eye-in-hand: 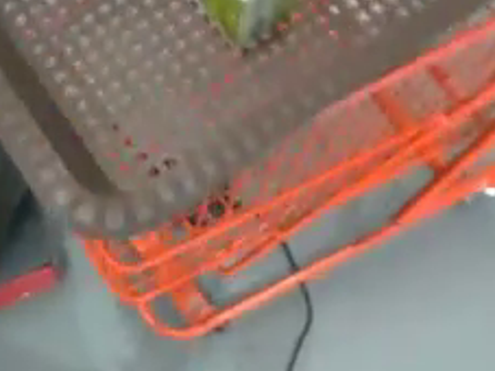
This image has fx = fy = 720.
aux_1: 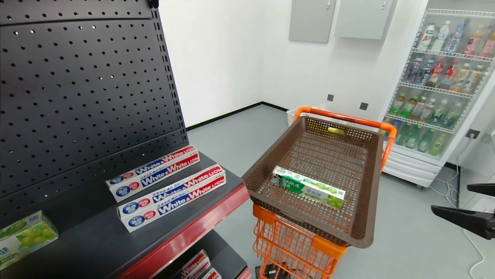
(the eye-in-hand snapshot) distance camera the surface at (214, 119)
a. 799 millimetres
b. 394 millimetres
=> b
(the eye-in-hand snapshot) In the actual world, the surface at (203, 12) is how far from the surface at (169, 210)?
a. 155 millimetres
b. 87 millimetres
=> a
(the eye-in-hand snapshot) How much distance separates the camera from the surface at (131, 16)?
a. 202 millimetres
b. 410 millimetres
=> b
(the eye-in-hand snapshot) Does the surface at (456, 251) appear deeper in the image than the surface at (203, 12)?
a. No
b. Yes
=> b
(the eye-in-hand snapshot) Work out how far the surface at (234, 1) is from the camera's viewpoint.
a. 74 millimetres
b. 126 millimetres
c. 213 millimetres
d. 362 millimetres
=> d
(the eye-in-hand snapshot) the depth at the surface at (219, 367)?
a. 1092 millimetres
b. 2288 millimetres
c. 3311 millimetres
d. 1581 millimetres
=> a
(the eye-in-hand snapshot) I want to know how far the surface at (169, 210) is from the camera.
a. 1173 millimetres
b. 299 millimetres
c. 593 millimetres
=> b
